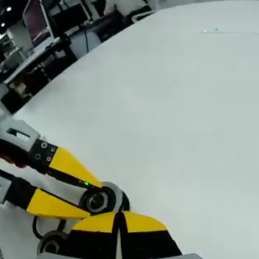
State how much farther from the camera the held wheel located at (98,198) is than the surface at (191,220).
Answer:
2.2 centimeters
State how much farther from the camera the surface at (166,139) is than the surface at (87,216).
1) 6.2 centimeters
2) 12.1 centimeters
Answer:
1
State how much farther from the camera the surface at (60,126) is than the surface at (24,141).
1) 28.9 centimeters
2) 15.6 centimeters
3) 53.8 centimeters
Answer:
2
